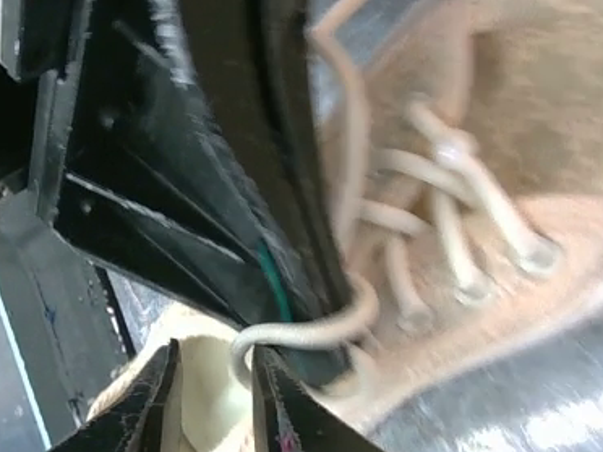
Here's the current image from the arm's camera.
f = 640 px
### Is the distance from the camera to the spot at pixel (326,227) smaller than the distance from the camera to the spot at pixel (119,42)?
No

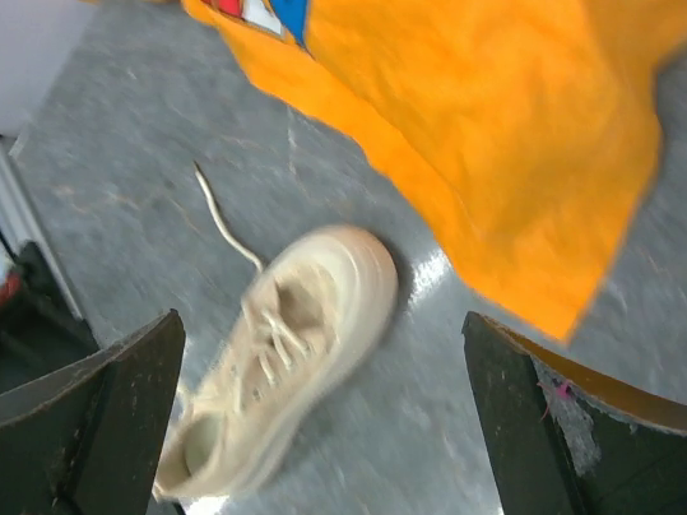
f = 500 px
### Is the distance from the camera to the spot at pixel (79,337) smaller than the distance from the camera to the spot at pixel (419,352)?
No

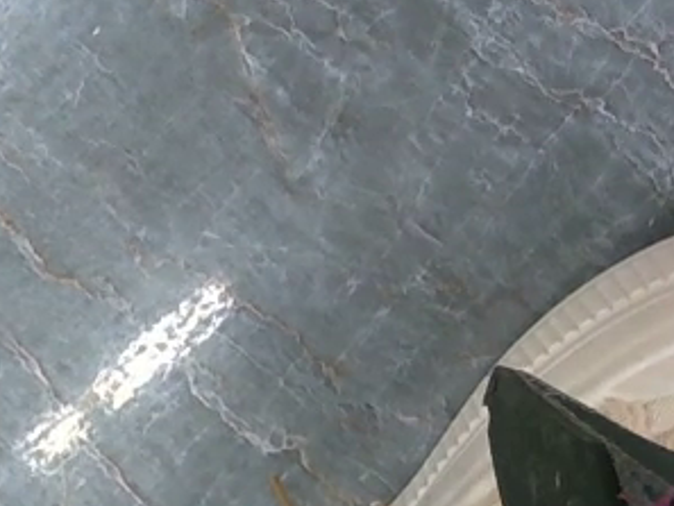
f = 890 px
### Is the distance from the camera to the spot at pixel (636,370) smaller than the distance from the camera to the spot at pixel (180,334)?
Yes

